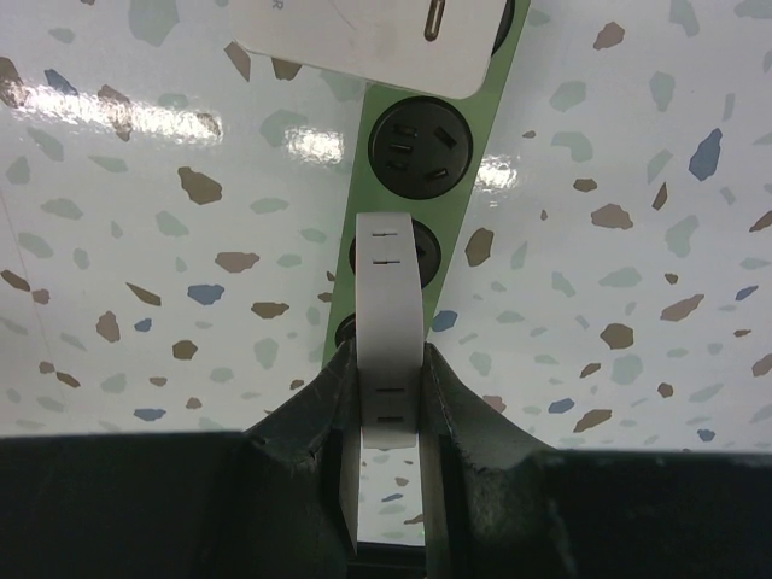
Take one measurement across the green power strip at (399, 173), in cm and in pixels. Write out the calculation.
True span ≈ 4.5 cm
Edges: (354, 159), (470, 195)
Apparent span = sqrt((470 - 354)^2 + (195 - 159)^2) = 121 px
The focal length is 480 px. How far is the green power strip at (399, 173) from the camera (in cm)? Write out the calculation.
Distance = focal length * true span / apparent span = 480 * 4.5 / 121 = 17.9 cm
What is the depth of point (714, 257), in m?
0.229
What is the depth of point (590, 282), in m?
0.236
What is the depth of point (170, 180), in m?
0.203
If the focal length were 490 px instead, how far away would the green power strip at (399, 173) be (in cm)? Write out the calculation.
Distance = focal length * true span / apparent span = 490 * 4.5 / 121 = 18.2 cm
